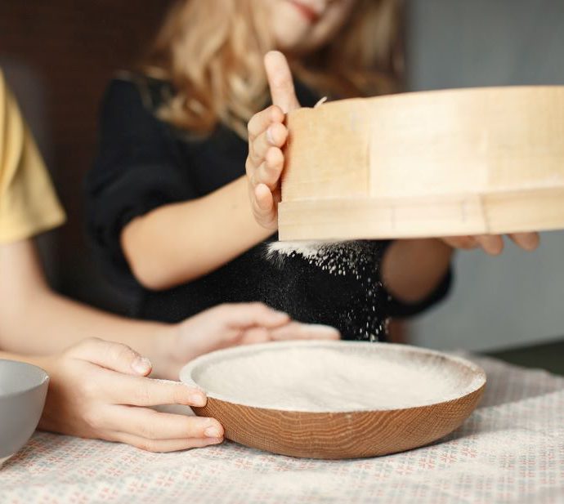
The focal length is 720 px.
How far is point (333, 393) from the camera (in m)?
0.616
